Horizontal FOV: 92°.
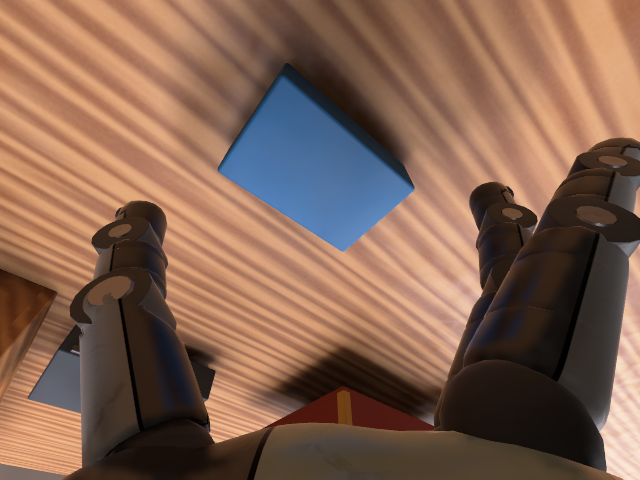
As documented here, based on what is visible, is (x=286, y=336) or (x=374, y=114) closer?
(x=374, y=114)

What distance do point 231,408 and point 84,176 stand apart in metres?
0.34

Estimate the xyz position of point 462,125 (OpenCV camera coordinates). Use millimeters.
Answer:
(81, -65, 176)

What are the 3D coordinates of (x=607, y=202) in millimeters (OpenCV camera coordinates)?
(65, -9, 70)

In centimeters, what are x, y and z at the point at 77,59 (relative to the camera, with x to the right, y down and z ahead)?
(-12.2, -9.1, 15.5)

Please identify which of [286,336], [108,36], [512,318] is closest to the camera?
[512,318]

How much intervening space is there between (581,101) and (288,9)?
16.2 centimetres

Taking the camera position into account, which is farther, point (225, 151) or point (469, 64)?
point (225, 151)

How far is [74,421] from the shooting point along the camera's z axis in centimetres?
42.8

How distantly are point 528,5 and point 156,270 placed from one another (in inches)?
7.70

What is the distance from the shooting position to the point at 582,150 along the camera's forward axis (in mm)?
186

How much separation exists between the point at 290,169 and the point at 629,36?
177 millimetres

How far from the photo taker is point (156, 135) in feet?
0.59

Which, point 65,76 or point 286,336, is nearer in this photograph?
point 65,76

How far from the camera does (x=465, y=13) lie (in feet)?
0.47

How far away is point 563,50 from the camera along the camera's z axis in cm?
15.3

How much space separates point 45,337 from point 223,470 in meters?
0.38

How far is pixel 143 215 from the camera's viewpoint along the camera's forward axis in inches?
4.85

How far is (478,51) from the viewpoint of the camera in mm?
153

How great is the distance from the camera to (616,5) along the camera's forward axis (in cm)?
14.2

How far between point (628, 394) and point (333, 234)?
1.538ft

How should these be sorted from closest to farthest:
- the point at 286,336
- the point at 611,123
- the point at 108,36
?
1. the point at 108,36
2. the point at 611,123
3. the point at 286,336

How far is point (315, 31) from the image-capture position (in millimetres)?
148
